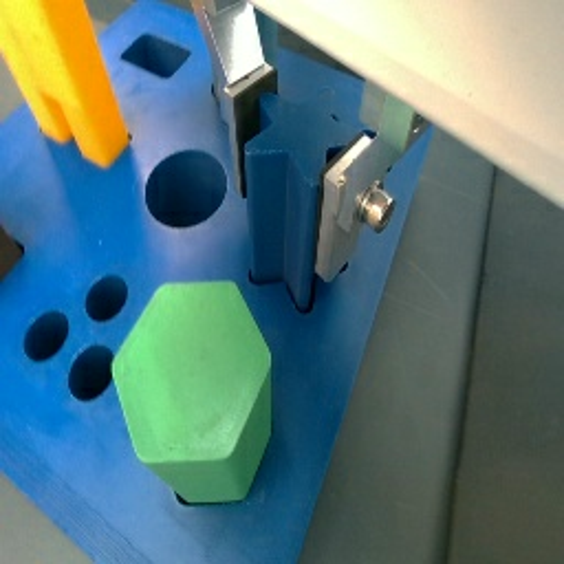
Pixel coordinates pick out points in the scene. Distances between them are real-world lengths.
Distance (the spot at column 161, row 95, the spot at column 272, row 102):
10.8 cm
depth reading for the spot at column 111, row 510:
11.7 cm
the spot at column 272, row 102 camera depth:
13.1 cm
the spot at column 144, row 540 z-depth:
11.4 cm
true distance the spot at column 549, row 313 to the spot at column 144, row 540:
19.9 cm
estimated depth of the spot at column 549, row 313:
17.2 cm
